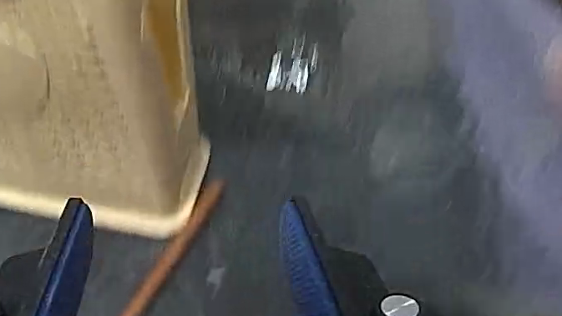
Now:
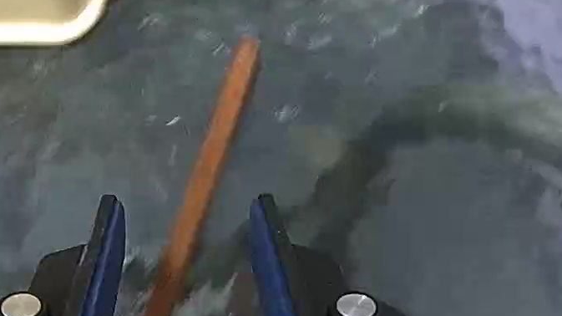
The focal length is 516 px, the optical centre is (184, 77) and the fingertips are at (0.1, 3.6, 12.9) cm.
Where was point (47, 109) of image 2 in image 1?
[137, 284]
